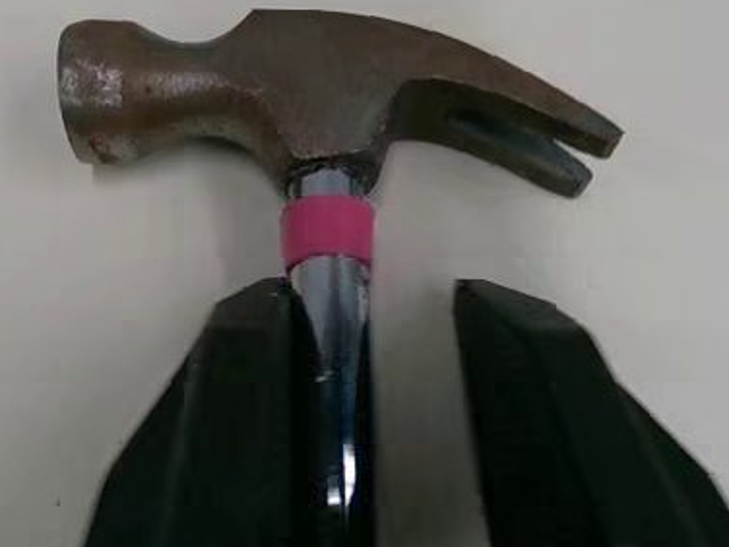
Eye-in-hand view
Q: The surface at (400, 509) — depth in inches?
A: 3.8 inches
Q: In this picture, how far from the camera is the surface at (196, 193) in inches?
A: 4.4 inches
Q: Looking at this photo, what's the depth of the surface at (99, 330) in inches?
A: 4.0 inches
Q: Tell me how far into the scene the surface at (94, 74) sits, measured from the camera. Measure in inches.
A: 3.8 inches
Q: Find the depth of the surface at (78, 43). Measure in inches.
A: 3.8 inches
Q: Let me know whether the surface at (460, 107) is farther from the camera than 7 inches.
A: no
Q: Tell me how far into the scene the surface at (718, 257) sits, measured from the camera. Measure in inches.
A: 4.4 inches
